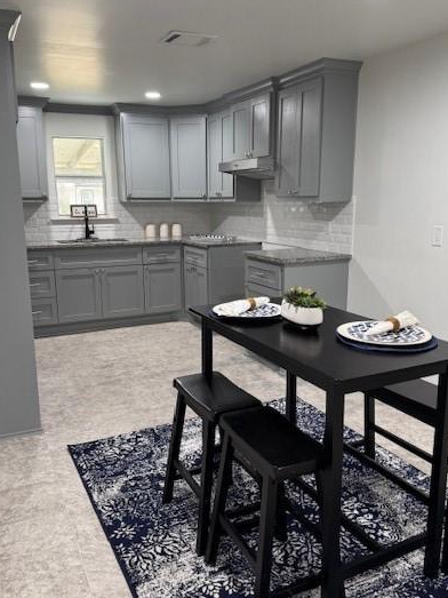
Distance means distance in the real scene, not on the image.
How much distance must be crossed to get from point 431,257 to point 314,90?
1.58 metres

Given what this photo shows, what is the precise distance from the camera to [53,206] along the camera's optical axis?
578 centimetres

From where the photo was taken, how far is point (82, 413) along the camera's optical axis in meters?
3.44

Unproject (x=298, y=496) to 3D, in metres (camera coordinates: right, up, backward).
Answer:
(0.36, -0.95, -2.45)

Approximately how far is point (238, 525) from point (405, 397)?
87 cm

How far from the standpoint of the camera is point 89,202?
597cm

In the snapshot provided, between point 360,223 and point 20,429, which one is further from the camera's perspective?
point 360,223

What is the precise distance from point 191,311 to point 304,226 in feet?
8.30

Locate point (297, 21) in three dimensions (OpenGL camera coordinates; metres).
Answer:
(0.43, 1.62, -3.01)

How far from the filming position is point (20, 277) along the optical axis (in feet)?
9.69

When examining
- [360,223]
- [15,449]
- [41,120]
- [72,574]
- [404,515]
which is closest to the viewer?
[72,574]

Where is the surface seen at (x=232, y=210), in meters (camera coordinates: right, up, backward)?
(0.10, 1.04, -6.06)

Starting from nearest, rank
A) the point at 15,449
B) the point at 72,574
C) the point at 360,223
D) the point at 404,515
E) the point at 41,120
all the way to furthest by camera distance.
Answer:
the point at 72,574 → the point at 404,515 → the point at 15,449 → the point at 360,223 → the point at 41,120

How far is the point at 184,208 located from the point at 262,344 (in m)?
4.77

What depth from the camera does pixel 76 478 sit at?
2.63 m

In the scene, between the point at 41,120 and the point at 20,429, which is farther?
the point at 41,120

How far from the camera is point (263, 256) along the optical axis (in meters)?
4.32

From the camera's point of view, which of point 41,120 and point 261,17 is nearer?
point 261,17

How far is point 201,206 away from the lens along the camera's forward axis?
655 cm

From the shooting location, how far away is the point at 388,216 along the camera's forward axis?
3807mm

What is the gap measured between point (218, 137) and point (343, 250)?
82.5 inches

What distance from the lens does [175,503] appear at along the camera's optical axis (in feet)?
7.85

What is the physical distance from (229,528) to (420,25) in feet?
9.84
